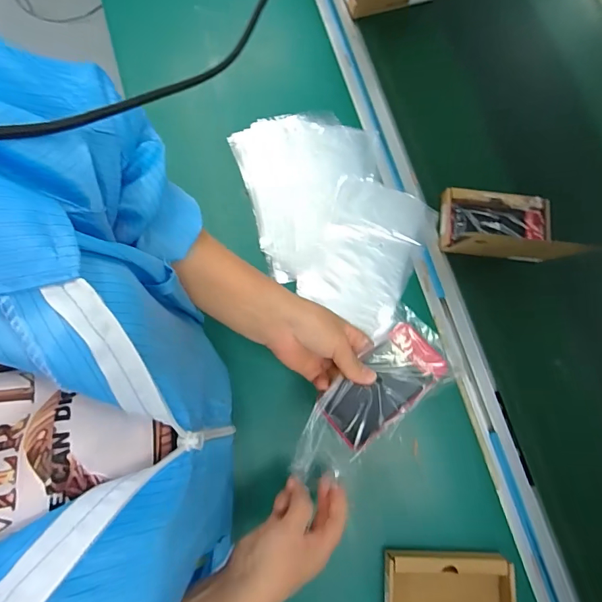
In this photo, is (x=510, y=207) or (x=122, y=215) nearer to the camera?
(x=122, y=215)

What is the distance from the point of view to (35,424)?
0.574 feet

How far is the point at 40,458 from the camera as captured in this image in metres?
0.177

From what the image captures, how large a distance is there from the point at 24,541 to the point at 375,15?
2.364ft

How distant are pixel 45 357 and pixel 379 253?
1.436 feet

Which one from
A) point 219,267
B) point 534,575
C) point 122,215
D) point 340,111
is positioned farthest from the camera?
point 340,111

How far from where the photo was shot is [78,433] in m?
0.189

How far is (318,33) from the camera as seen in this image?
623mm

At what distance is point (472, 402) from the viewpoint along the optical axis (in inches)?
20.45

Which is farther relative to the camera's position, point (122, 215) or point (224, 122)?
point (224, 122)

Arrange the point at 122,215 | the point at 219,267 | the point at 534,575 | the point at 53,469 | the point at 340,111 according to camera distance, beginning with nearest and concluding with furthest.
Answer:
the point at 53,469, the point at 122,215, the point at 219,267, the point at 534,575, the point at 340,111

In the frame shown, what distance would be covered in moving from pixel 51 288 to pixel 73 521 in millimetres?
93

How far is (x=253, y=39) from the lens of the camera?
0.638m

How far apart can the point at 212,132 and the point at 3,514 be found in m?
0.642

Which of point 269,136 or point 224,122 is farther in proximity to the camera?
point 224,122

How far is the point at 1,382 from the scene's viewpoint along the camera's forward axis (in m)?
0.166

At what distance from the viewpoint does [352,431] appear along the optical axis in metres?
0.400

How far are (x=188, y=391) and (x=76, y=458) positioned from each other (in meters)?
0.094

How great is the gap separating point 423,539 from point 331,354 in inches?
10.97

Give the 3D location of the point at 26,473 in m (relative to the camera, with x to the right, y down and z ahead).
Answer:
(-0.109, 0.069, 0.172)

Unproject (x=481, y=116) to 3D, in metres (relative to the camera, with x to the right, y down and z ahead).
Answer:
(0.305, -0.314, 0.710)

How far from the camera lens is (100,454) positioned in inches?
7.77

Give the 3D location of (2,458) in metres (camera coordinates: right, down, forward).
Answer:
(-0.114, 0.060, 0.165)
